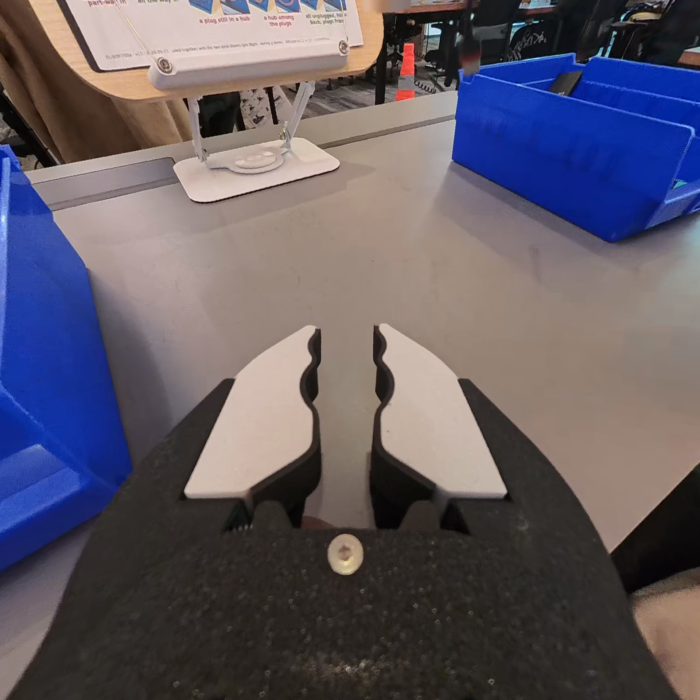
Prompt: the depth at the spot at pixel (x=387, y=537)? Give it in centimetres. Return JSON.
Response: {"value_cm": 5.1}

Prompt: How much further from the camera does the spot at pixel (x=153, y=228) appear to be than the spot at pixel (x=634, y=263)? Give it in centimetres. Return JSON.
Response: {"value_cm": 6.3}

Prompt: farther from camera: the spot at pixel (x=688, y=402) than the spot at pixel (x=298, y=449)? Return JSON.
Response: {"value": true}

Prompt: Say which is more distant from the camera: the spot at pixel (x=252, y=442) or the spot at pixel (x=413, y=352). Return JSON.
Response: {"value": "spot at pixel (x=413, y=352)"}

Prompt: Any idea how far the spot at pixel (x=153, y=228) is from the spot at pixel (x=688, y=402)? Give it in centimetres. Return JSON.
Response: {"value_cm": 51.3}

